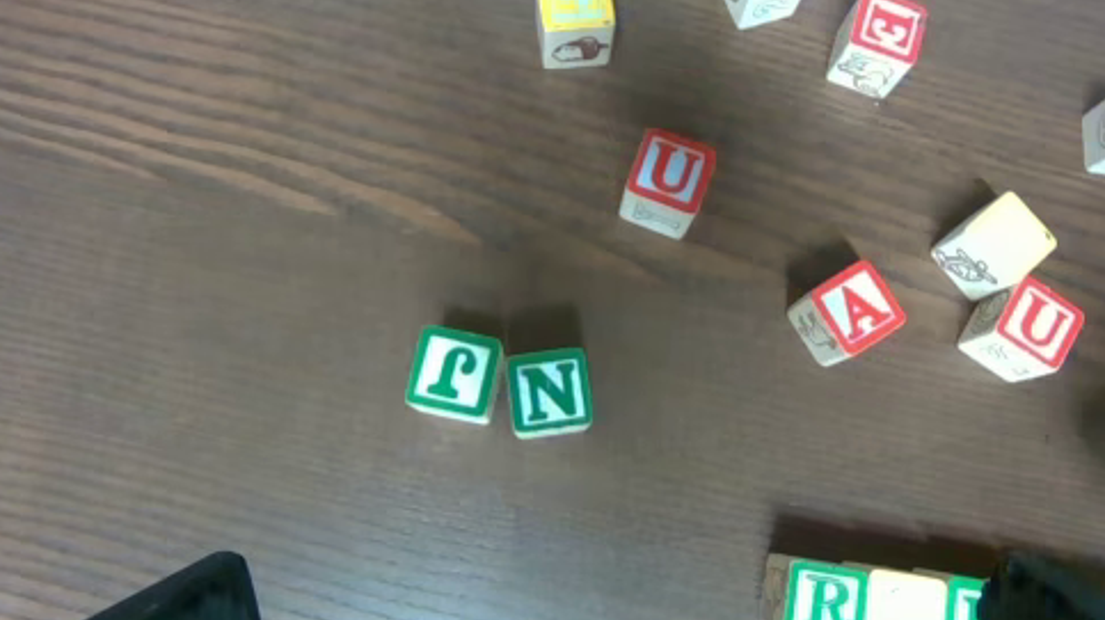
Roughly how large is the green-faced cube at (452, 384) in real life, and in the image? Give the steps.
Real size ≈ 3.2 cm
Opposite edges: (446, 417), (463, 332)
Size in the image = sqrt((463 - 446)^2 + (417 - 332)^2) = 87 px
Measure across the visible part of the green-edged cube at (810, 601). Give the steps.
Real size ≈ 4.0 cm
Opposite edges: (762, 595), (864, 608)
Size in the image = sqrt((864 - 762)^2 + (608 - 595)^2) = 103 px
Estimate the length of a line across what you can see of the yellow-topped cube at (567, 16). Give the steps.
Real size ≈ 3.2 cm
Opposite edges: (536, 16), (614, 16)
Size in the image = 614 - 536 = 78 px
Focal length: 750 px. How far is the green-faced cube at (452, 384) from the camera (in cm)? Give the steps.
Depth = focal length * real size / size in the image = 750 * 3.2 / 87 = 27.6 cm
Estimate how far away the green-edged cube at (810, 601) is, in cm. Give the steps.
Depth = focal length * real size / size in the image = 750 * 4.0 / 103 = 29.1 cm
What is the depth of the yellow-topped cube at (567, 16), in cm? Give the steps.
Depth = focal length * real size / size in the image = 750 * 3.2 / 78 = 30.8 cm
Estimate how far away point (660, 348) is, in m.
0.312
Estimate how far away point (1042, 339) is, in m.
0.295
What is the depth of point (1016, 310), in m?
0.297
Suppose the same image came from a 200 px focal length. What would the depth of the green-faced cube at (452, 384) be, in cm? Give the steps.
Depth = focal length * real size / size in the image = 200 * 3.2 / 87 = 7.4 cm
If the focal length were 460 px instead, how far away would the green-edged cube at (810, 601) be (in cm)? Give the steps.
Depth = focal length * real size / size in the image = 460 * 4.0 / 103 = 17.9 cm
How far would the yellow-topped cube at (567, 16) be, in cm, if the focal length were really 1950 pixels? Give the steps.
Depth = focal length * real size / size in the image = 1950 * 3.2 / 78 = 80.0 cm
